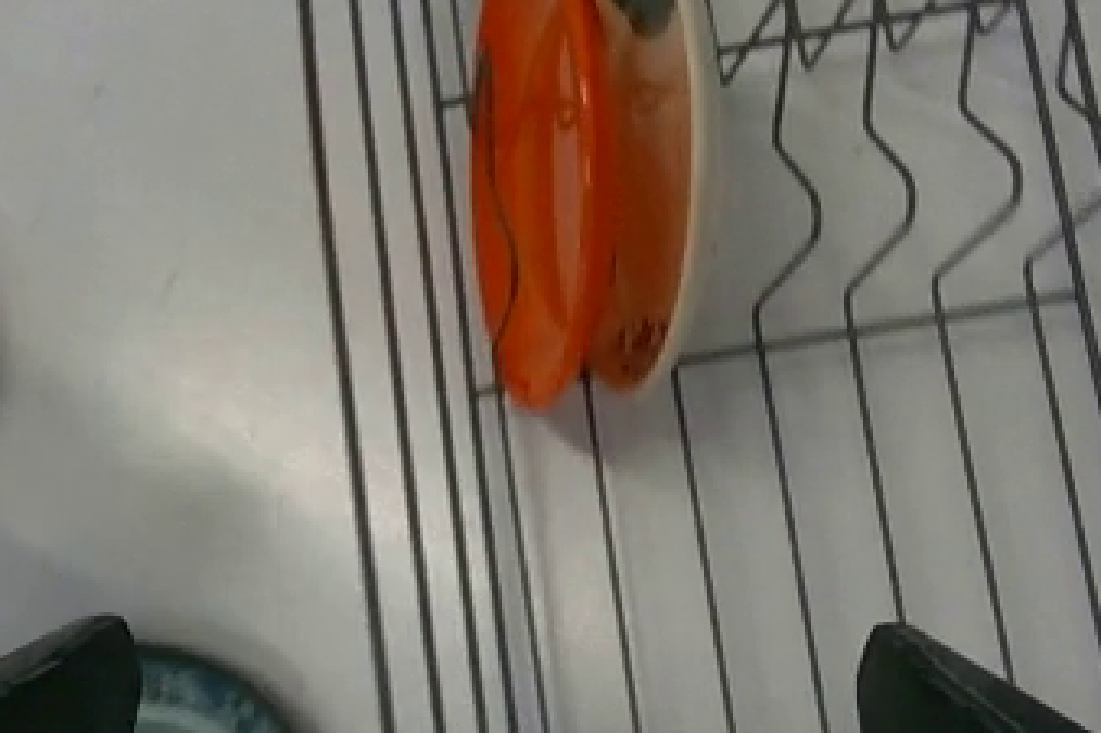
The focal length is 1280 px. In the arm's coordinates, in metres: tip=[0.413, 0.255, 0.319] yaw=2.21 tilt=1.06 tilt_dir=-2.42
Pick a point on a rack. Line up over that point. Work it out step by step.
Rack: at (991, 399)
Going straight down, the gripper lands at: (649, 697)
Error right in the picture: about 0.120 m
Error up in the picture: about 0.101 m
Picture right, in the arm's axes = (cos(yaw), sin(yaw)) = (cos(2.21), sin(2.21)) = (-0.597, 0.803)
Picture up, in the arm's axes = (-sin(yaw), cos(yaw)) = (-0.803, -0.597)
Move = error right * picture right + error up * picture up = 0.120 * (-0.597, 0.803) + 0.101 * (-0.803, -0.597) = (-0.153, 0.036) m
Goal = tip + move = (0.413, 0.255) + (-0.153, 0.036) = (0.260, 0.291) m
Length of the move = sqrt((-0.153)^2 + 0.036^2) = 0.157 m
Already lined up (within 0.02 m)? 0.157 >= 0.02, so no
